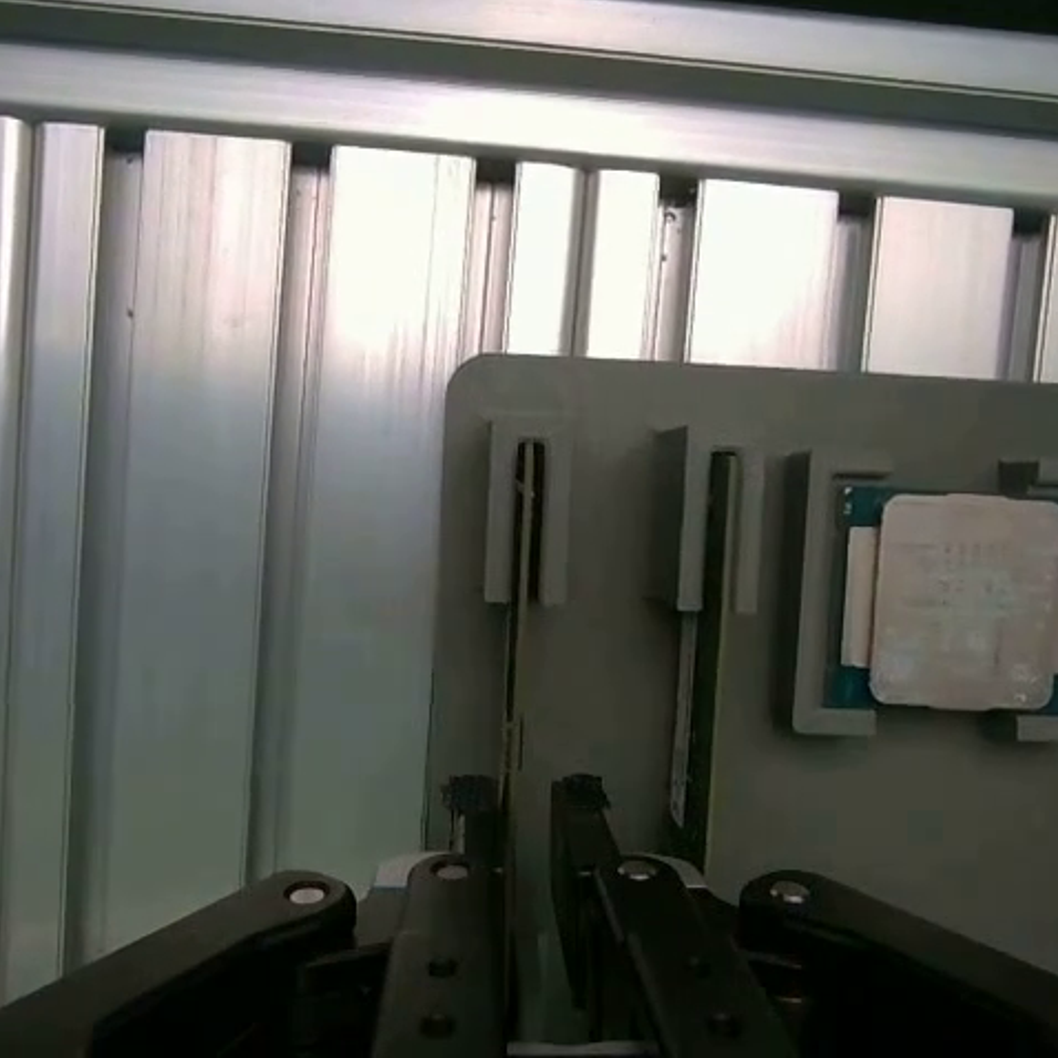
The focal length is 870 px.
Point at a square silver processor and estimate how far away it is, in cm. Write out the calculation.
Location: (977, 569)
Endpoints: (967, 709), (984, 497)
Span in the image = sqrt((984 - 967)**2 + (709 - 497)**2) = 213 px
True span ~ 4.3 cm
Distance = focal length * true span / span in the image = 870 * 4.3 / 213 = 17.6 cm
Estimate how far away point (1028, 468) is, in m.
0.178
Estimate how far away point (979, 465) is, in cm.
18.5
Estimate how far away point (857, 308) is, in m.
0.191
